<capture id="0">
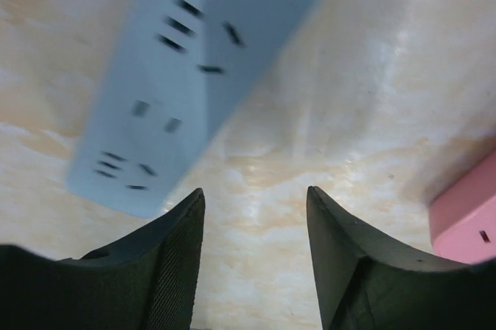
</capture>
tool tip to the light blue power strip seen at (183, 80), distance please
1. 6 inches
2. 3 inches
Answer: 2.
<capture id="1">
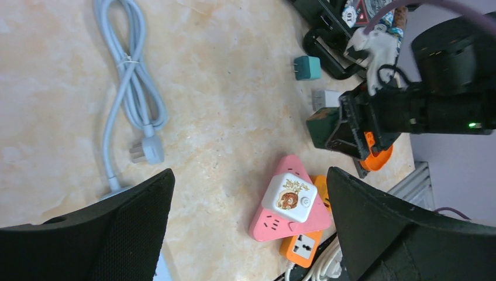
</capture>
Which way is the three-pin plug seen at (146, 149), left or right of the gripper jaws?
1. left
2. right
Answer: 1.
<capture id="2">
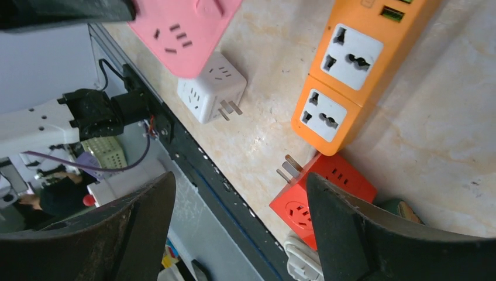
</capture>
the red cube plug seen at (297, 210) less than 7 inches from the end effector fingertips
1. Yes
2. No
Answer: 1.
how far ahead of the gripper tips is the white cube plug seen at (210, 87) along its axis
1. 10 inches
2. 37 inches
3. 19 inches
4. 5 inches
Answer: 4.
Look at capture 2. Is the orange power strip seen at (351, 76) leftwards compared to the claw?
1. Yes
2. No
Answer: 2.
